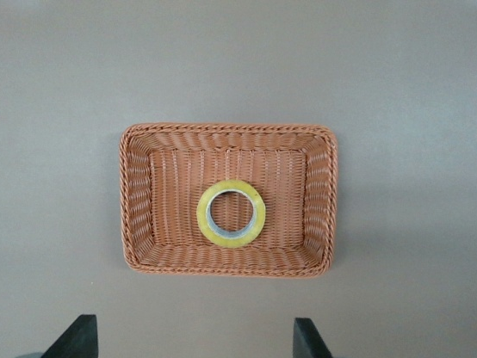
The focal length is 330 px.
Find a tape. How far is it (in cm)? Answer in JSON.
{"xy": [225, 238], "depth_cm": 55.8}
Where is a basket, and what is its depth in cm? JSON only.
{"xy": [171, 161], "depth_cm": 59.1}
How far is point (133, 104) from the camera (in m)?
0.586
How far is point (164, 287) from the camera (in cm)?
62.5
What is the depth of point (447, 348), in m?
0.612
